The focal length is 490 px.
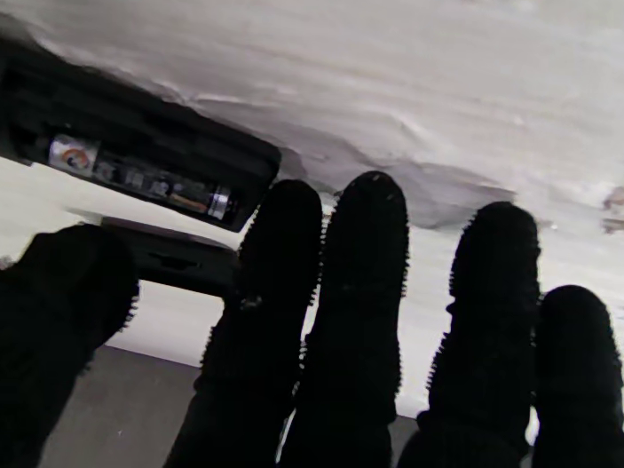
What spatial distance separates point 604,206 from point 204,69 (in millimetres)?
88

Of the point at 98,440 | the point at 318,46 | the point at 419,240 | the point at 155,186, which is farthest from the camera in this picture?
the point at 98,440

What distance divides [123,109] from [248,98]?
0.99 inches

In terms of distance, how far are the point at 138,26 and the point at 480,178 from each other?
73 millimetres

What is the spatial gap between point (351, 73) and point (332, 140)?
0.019 metres

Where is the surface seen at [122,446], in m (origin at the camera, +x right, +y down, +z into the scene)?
(-0.185, 0.207, 0.464)

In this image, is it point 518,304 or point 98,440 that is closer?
point 518,304

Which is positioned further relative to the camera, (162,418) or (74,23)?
(162,418)

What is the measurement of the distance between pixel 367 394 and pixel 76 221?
13.1cm

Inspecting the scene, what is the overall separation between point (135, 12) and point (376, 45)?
1.64 inches

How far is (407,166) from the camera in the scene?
105 mm

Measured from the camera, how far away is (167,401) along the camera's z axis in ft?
1.587

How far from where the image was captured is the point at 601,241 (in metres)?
0.118

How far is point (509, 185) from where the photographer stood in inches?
4.08

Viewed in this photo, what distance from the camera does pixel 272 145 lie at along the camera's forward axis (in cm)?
10.8

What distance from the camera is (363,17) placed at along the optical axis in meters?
0.076

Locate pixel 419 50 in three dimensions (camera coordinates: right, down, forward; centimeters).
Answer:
(1.7, -2.9, 7.9)

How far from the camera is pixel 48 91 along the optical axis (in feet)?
0.311

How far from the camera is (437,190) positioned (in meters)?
0.112

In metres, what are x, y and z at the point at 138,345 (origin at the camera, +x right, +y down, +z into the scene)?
(-0.142, 0.091, 0.391)

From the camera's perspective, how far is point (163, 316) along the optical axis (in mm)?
281

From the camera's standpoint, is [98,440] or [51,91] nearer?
[51,91]

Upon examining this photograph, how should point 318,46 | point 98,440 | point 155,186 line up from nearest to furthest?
point 318,46 → point 155,186 → point 98,440
